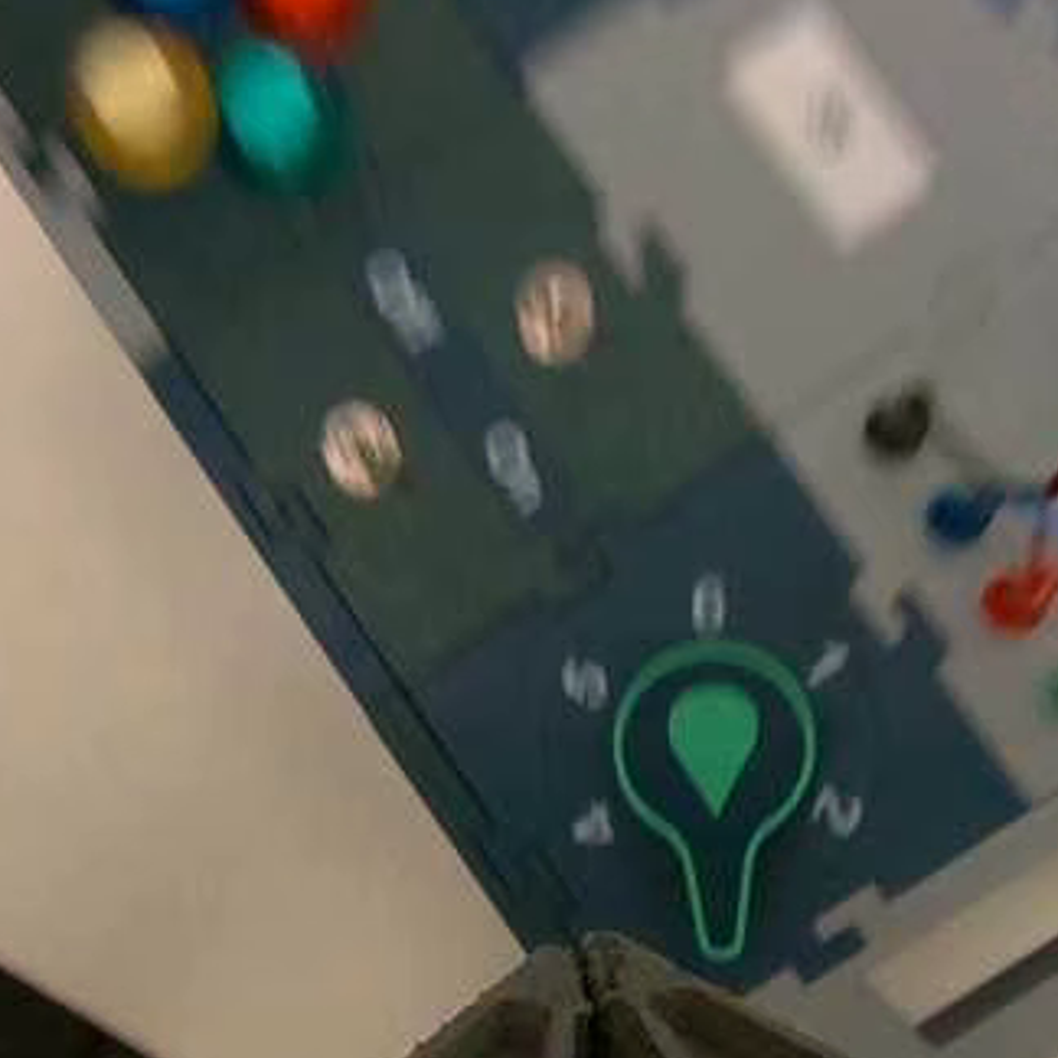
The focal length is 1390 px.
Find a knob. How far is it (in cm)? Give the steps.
Pixel: (713, 788)
Edge pixels: (612, 754), (788, 826)
Span in pixels = √((788 - 612)² + (826 - 754)²) = 190 px
Actual span ≈ 3.9 cm
Distance = focal length × actual span / span in pixels = 1390 × 3.9 / 190 = 28.5 cm
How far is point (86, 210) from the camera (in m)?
0.324
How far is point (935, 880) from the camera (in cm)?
29.9
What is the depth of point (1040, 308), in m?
0.296
